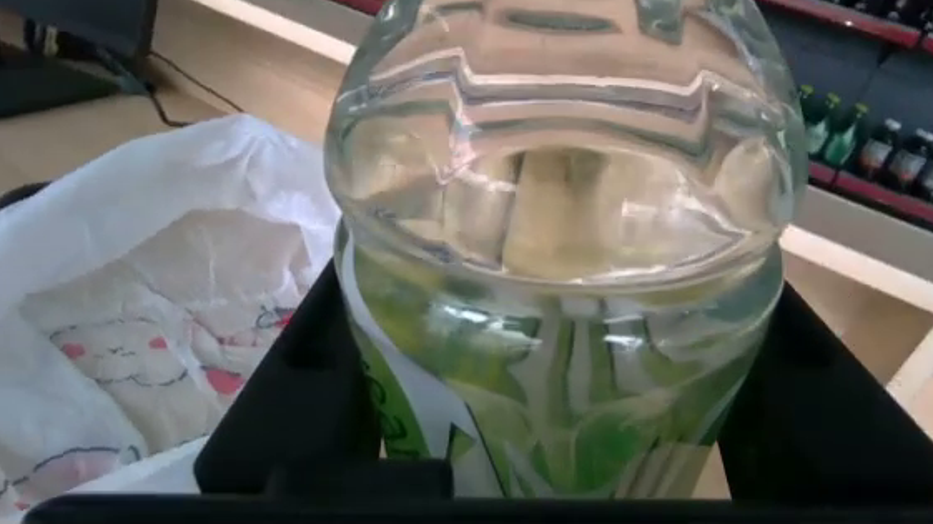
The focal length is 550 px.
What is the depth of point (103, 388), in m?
0.315
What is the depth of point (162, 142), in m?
0.363
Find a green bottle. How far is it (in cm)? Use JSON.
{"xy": [840, 148], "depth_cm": 152.1}
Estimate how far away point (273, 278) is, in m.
0.426
